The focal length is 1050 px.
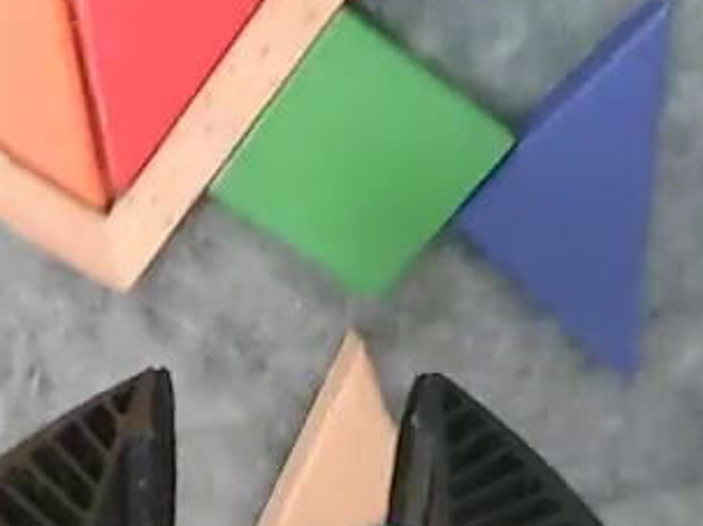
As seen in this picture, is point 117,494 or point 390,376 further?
point 390,376

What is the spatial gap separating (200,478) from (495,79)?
9.0 cm

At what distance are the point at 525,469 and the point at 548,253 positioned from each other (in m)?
0.078

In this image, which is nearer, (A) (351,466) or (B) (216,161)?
(B) (216,161)

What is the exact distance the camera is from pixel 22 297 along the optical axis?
0.179 m

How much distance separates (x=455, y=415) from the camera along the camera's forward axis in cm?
12.0

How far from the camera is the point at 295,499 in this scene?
0.196 meters

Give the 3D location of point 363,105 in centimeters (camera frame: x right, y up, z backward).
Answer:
(0.2, 2.5, -16.7)

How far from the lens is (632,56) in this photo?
0.175 metres

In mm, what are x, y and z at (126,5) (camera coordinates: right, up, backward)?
(-34, 39, -155)

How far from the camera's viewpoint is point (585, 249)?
18.6 cm

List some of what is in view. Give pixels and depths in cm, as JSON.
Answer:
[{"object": "dark blue triangle", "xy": [581, 184], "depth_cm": 18.1}, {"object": "green square", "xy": [360, 147], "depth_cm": 16.9}, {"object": "square wooden tray", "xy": [228, 110], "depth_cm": 16.4}, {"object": "tan triangle", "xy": [330, 464], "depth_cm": 19.4}]

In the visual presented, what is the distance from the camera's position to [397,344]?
0.194m

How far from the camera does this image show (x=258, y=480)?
200mm

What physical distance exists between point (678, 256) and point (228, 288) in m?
0.080

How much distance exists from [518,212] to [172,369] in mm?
67

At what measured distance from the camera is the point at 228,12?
0.158 meters

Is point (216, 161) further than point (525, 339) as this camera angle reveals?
No
